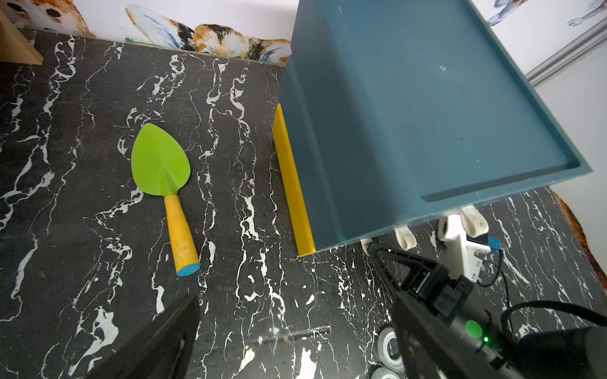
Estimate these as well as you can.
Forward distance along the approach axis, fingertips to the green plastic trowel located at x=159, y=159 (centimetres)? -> Close to 22.4 cm.
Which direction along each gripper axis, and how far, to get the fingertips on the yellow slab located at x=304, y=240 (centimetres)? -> The hand-frame displacement from the fingertips to the yellow slab located at x=304, y=240 is 0.9 cm right, 8.7 cm down and 14.3 cm forward.
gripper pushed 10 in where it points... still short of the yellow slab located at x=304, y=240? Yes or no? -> No
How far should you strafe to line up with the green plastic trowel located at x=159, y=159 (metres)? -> Roughly 0.196 m left for the green plastic trowel located at x=159, y=159.
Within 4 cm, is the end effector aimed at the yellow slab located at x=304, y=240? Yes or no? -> No
